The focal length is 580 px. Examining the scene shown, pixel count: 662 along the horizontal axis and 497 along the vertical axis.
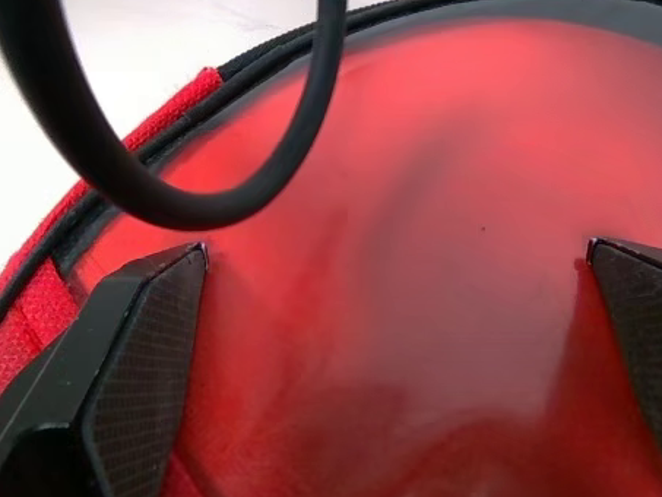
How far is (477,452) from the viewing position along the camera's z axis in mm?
93

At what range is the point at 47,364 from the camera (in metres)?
0.065

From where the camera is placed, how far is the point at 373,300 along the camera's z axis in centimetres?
9.8

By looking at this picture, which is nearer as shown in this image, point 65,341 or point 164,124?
point 65,341

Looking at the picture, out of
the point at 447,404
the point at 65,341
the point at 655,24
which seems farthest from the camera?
the point at 655,24

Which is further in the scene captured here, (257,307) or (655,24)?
(655,24)

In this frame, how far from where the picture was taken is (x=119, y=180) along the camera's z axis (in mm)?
62

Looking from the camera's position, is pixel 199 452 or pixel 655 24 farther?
pixel 655 24

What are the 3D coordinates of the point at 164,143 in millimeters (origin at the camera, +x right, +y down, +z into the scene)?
(-33, -21, 115)

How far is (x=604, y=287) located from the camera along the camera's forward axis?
9.4 centimetres

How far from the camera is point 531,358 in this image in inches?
3.89

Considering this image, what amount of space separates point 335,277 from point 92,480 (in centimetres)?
5.0

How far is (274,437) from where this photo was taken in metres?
0.094

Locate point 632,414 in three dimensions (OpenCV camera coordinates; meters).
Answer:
(0.048, 0.027, 0.093)

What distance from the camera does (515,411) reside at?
9.6cm

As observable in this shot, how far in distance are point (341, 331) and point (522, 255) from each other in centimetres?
3.6

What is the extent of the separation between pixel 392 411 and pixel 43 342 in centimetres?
5.8

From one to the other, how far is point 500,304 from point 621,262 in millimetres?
20

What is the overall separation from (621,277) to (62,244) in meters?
0.096

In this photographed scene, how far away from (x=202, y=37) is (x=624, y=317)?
0.380 feet

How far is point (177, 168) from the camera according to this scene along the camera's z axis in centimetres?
11.4

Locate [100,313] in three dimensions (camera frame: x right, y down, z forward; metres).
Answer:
(-0.028, 0.008, 0.071)

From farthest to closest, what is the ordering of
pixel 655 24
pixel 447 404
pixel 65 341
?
1. pixel 655 24
2. pixel 447 404
3. pixel 65 341
